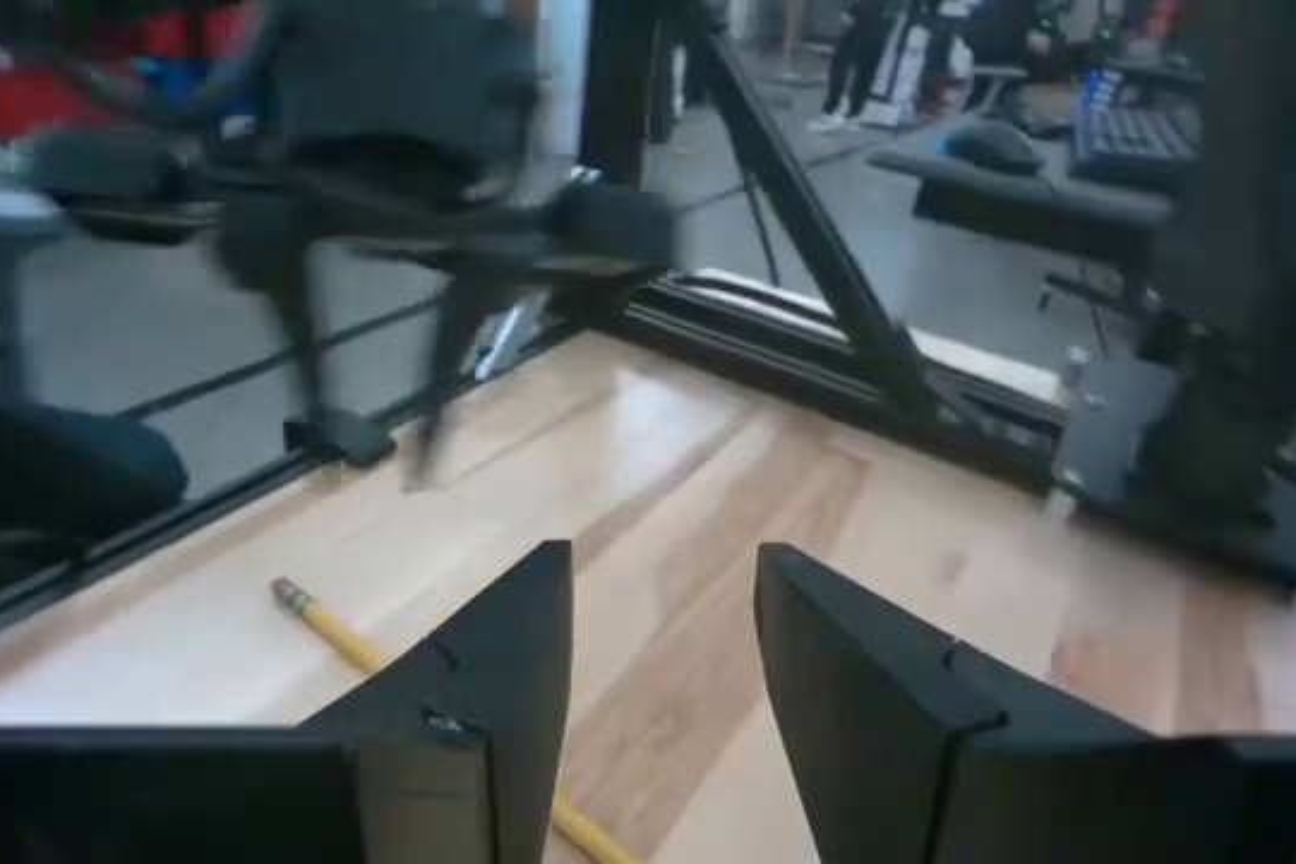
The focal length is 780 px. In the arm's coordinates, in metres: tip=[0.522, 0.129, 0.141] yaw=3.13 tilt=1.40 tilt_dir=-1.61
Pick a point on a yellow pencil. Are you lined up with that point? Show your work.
Yellow pencil: pixel (582, 831)
Going straight down, the gripper lands: below the picture
Error right in the picture: about 0.007 m
Error up in the picture: about 0.056 m
Picture right, in the arm's axes = (cos(yaw), sin(yaw)) = (cos(3.13), sin(3.13)) = (-1.000, 0.012)
Picture up, in the arm's axes = (-sin(yaw), cos(yaw)) = (-0.012, -1.000)
Move = error right * picture right + error up * picture up = 0.007 * (-1.000, 0.012) + 0.056 * (-0.012, -1.000) = (-0.008, -0.056) m
Goal = tip + move = (0.522, 0.129) + (-0.008, -0.056) = (0.514, 0.073) m
Distance to move = sqrt((-0.008)^2 + (-0.056)^2) = 0.057 m
Lined up (within 0.02 m)? 0.057 >= 0.02, so no
